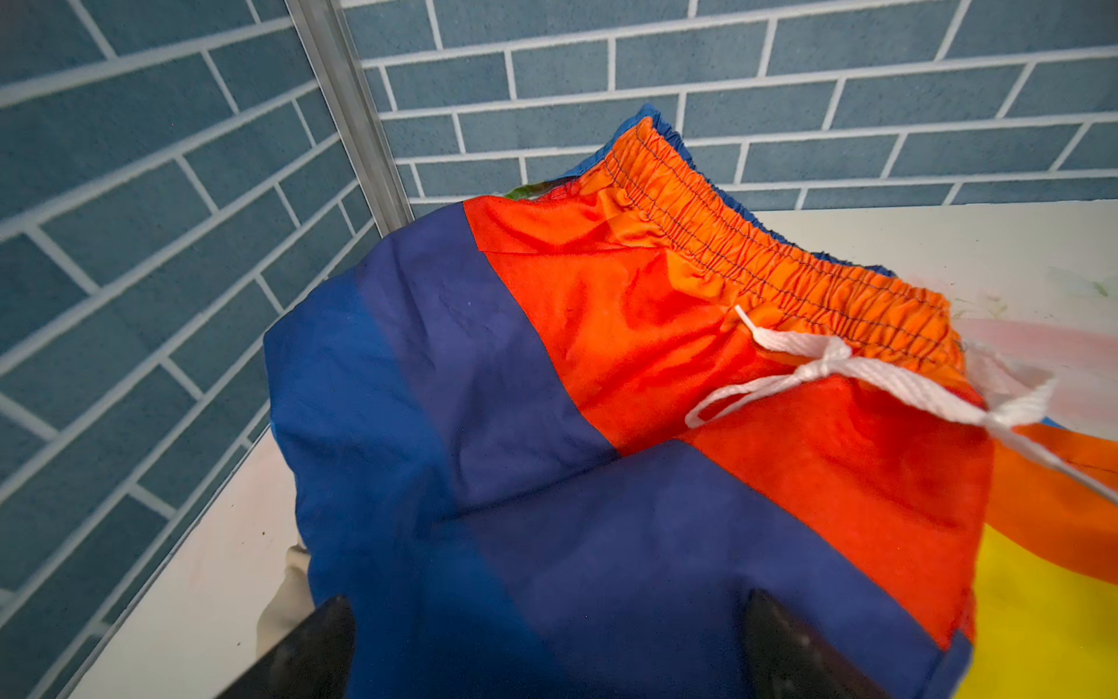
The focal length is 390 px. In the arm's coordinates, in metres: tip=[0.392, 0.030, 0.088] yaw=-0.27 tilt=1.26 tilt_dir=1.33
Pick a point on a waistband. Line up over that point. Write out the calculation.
Waistband: at (809, 292)
Spot straight below the gripper: (546, 626)
Gap right in the picture ≈ 0.110 m
Gap up in the picture ≈ 0.101 m
Picture right, in the arm's axes = (cos(yaw), sin(yaw)) = (cos(-0.27), sin(-0.27)) = (0.964, -0.267)
Picture up, in the arm's axes = (-sin(yaw), cos(yaw)) = (0.267, 0.964)
Move = gap right × picture right + gap up × picture up = 0.110 × (0.964, -0.267) + 0.101 × (0.267, 0.964) = (0.133, 0.068) m
Target = tip + move = (0.392, 0.030) + (0.133, 0.068) = (0.525, 0.098) m
Length of the move = √(0.133² + 0.068²) = 0.149 m
Already lined up (within 0.02 m)? 0.149 ≥ 0.02, so no
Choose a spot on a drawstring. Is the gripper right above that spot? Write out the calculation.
Drawstring: at (917, 391)
Spot straight below the gripper: (546, 626)
Gap right in the picture ≈ 0.108 m
Gap up in the picture ≈ 0.043 m
Picture right, in the arm's axes = (cos(yaw), sin(yaw)) = (cos(-0.27), sin(-0.27)) = (0.964, -0.267)
Picture up, in the arm's axes = (-sin(yaw), cos(yaw)) = (0.267, 0.964)
Move = gap right × picture right + gap up × picture up = 0.108 × (0.964, -0.267) + 0.043 × (0.267, 0.964) = (0.116, 0.013) m
Target = tip + move = (0.392, 0.030) + (0.116, 0.013) = (0.508, 0.043) m
Length of the move = √(0.116² + 0.013²) = 0.117 m
Lined up (within 0.02 m)? 0.117 ≥ 0.02, so no
